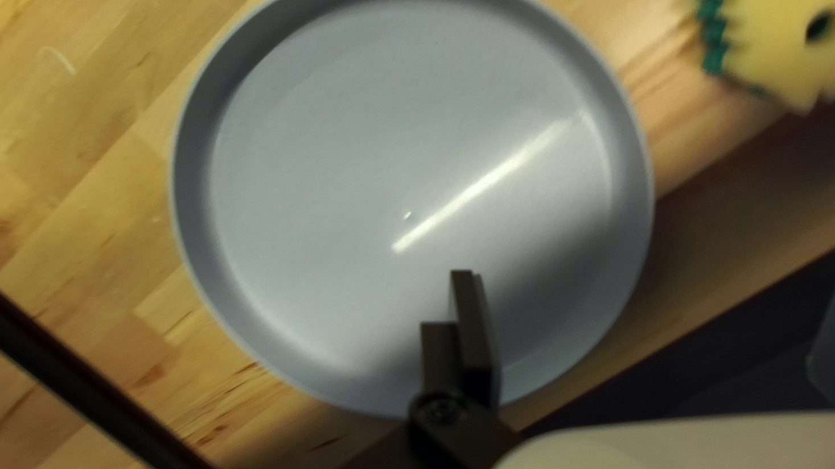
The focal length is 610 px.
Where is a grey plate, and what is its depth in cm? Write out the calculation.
Pixel: (376, 170)
Endpoints: (175, 209), (653, 209)
Size in the image = 653 - 175 = 478 px
Physical size ~ 24.8 cm
Distance = focal length * physical size / size in the image = 610 * 24.8 / 478 = 31.6 cm
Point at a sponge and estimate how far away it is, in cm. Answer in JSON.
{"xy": [831, 45], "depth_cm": 24.8}
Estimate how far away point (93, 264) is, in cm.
36.8
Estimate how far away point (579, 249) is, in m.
0.332
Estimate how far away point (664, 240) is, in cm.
33.0
